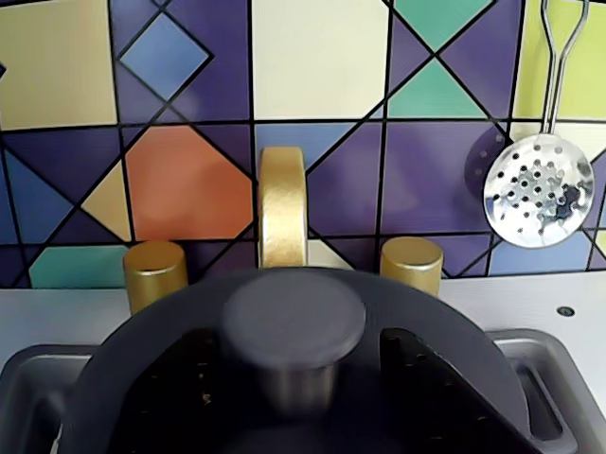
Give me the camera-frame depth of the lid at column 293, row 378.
10.2 centimeters

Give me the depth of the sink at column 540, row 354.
25.8 centimeters

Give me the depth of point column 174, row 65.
24.9 centimeters

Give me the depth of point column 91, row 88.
25.0 centimeters

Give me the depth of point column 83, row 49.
24.2 centimeters

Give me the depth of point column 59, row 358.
24.6 centimeters

